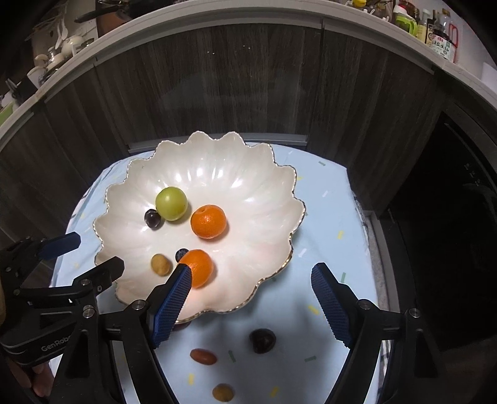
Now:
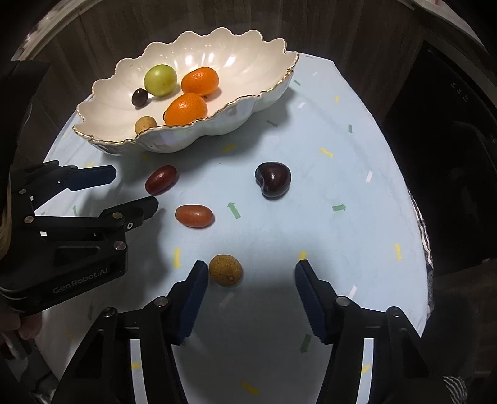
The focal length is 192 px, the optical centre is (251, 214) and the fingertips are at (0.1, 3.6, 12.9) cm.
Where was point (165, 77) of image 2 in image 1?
[175, 204]
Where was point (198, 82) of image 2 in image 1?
[207, 227]
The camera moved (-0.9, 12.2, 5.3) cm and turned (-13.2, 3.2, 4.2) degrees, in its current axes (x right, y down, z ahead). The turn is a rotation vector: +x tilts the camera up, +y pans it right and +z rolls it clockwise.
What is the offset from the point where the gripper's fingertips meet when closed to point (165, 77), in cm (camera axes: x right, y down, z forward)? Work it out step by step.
Match in image 1: (175, 204)
Lens distortion: too large to triangulate
Depth by eye ≈ 18.7 cm
Right of the camera ≈ -11.4 cm
Down from the camera ≈ -18.1 cm
Offset = (right, down, depth) − fingertips = (-11.4, -18.1, 18.7) − (0.1, 3.6, 12.9) = (-11.5, -21.7, 5.8) cm
Between the fingers? no
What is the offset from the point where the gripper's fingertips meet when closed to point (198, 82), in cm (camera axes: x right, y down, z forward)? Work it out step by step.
Match in image 1: (207, 227)
Lens distortion: too large to triangulate
Depth by eye ≈ 18.2 cm
Right of the camera ≈ -6.2 cm
Down from the camera ≈ -15.5 cm
Offset = (right, down, depth) − fingertips = (-6.2, -15.5, 18.2) − (0.1, 3.6, 12.9) = (-6.3, -19.1, 5.3) cm
Between the fingers? no
